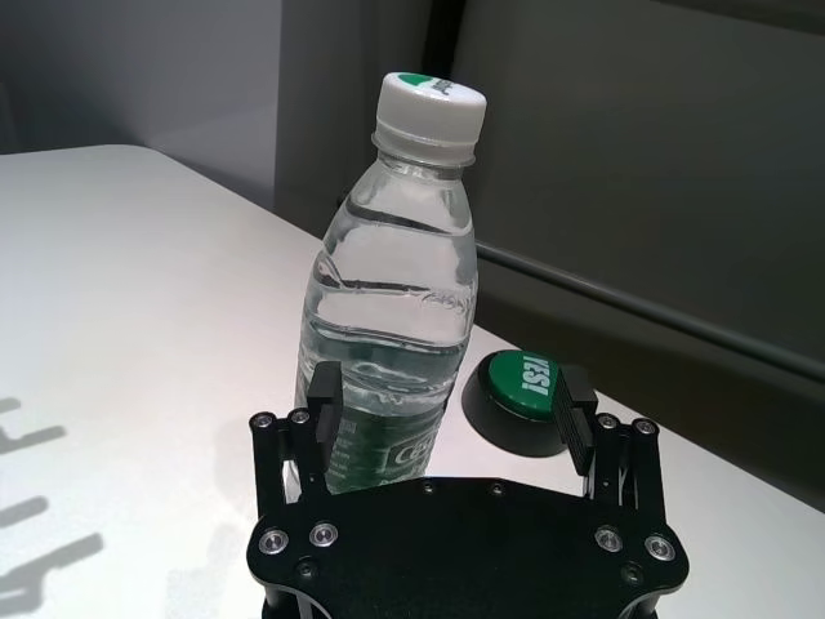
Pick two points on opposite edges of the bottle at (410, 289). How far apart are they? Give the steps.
Real size ~ 5.6 cm
Edge pixels: (312, 270), (475, 302)
Size in pixels = sqrt((475 - 312)**2 + (302 - 270)**2) = 166 px
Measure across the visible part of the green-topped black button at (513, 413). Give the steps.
Real size ~ 7.2 cm
Edge pixels: (513, 351), (513, 451)
Size in pixels = 451 - 351 = 100 px
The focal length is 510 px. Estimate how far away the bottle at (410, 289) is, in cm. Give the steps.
Distance from the camera = focal length * real size / size in pixels = 510 * 5.6 / 166 = 17.2 cm
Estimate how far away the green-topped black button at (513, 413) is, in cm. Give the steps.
Distance from the camera = focal length * real size / size in pixels = 510 * 7.2 / 100 = 36.7 cm
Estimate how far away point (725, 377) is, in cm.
83.4
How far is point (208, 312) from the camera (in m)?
0.41
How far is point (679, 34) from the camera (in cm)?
66.2
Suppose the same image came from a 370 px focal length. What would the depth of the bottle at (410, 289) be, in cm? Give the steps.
Distance from the camera = focal length * real size / size in pixels = 370 * 5.6 / 166 = 12.5 cm
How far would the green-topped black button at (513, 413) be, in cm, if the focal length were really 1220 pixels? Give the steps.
Distance from the camera = focal length * real size / size in pixels = 1220 * 7.2 / 100 = 87.8 cm
